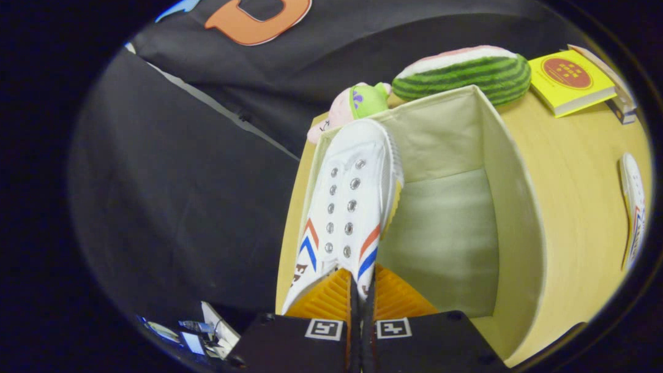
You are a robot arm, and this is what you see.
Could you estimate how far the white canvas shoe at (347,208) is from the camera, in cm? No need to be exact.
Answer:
13 centimeters
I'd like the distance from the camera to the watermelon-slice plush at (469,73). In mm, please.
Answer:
192 millimeters
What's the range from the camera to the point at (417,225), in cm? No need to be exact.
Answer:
26 centimeters
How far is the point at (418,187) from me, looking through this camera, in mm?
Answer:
282 millimeters
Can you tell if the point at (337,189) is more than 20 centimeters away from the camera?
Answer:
no
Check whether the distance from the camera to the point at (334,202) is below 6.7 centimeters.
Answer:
no
